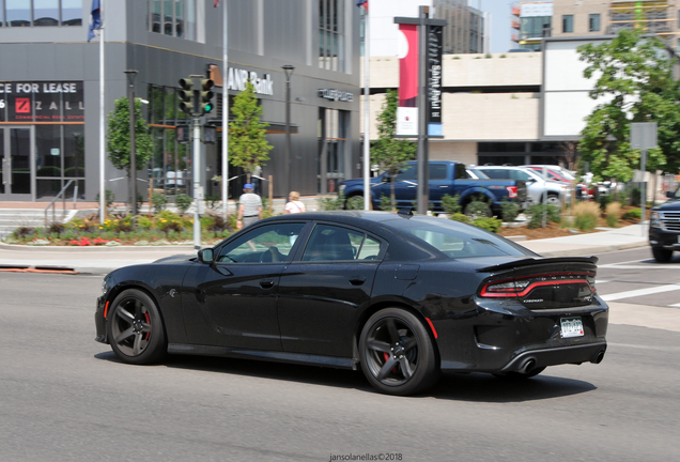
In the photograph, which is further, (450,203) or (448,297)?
(450,203)

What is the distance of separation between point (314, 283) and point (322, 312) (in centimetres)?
25

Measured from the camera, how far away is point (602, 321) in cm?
678

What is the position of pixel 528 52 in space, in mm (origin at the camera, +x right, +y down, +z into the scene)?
(14857, -14015, 64625)

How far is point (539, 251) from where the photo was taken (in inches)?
822

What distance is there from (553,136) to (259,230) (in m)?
56.7

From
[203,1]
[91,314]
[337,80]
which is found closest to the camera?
[91,314]

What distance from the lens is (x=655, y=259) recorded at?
1950 centimetres

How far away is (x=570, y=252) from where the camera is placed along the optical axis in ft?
69.4

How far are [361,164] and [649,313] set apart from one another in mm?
45686

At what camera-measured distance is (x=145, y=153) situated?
31.8 metres

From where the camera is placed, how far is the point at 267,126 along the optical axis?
4184 centimetres

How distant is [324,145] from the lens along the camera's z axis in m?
52.5

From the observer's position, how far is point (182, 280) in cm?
755

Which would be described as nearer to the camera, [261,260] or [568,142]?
[261,260]

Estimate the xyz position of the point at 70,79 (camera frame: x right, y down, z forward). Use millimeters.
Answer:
(-11521, -6457, 35031)

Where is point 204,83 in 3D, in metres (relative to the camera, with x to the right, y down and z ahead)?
(-2.98, -3.24, 18.11)

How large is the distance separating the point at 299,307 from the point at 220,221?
57.0 feet

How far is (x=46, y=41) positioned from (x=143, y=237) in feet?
54.2

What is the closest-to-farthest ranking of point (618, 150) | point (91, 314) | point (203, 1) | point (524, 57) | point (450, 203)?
point (91, 314)
point (450, 203)
point (618, 150)
point (203, 1)
point (524, 57)

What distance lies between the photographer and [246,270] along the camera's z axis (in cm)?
728

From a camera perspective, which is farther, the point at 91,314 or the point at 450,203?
the point at 450,203

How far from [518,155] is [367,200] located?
3992cm
